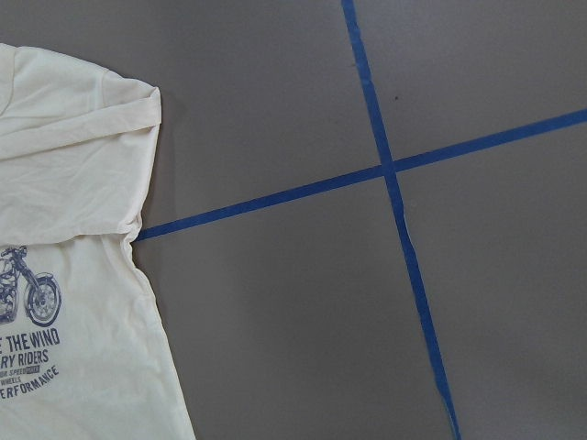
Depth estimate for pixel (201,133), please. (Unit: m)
0.403 meters or so.
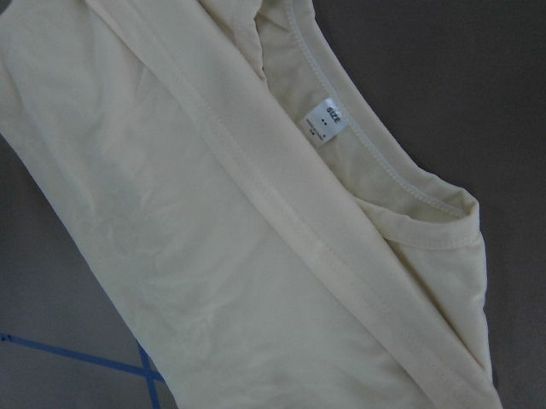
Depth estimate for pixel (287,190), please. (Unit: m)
0.257 meters or so.
